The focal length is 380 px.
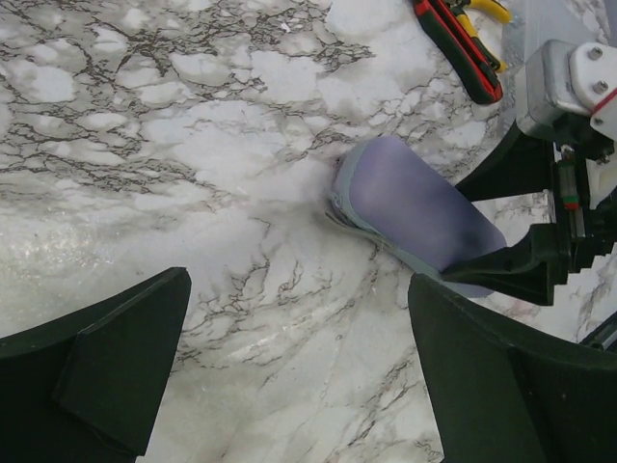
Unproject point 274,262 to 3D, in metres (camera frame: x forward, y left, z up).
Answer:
(0.276, 0.027, -0.019)

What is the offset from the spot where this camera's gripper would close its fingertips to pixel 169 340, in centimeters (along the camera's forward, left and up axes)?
(-1.8, 4.3, -1.8)

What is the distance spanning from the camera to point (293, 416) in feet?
0.90

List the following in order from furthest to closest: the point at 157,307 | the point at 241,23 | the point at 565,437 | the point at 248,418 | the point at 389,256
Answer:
the point at 389,256 → the point at 241,23 → the point at 248,418 → the point at 157,307 → the point at 565,437

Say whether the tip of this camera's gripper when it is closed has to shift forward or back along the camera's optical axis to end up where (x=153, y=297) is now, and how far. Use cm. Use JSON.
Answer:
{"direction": "back", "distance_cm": 3.0}

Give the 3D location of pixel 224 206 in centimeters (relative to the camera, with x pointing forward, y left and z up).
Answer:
(26.0, 6.0, 2.0)

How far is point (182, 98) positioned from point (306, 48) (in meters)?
0.12

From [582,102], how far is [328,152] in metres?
0.18

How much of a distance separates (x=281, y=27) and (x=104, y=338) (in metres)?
0.28

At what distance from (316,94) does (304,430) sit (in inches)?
10.28

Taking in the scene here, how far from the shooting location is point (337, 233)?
30.6 cm

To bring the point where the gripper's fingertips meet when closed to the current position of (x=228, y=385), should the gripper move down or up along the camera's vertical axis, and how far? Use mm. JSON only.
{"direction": "down", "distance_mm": 81}

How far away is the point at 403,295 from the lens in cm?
33.7

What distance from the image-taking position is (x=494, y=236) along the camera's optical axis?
0.32 metres

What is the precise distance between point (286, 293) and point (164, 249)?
9.2cm

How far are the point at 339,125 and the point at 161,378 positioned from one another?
0.25 m

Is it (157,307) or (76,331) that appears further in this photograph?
(157,307)

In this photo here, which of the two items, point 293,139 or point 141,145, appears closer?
point 141,145

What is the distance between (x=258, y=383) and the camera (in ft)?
0.86

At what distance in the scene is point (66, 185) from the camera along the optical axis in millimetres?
213

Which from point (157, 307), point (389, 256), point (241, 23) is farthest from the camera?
point (389, 256)

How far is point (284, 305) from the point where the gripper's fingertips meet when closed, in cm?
13.2

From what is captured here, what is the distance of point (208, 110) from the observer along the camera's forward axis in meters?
0.26

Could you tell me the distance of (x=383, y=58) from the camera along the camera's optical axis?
0.35 m

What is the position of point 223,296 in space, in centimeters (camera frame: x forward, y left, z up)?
(25.4, 5.9, -4.1)

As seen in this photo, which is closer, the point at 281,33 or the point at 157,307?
the point at 157,307

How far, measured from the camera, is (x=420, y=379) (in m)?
0.34
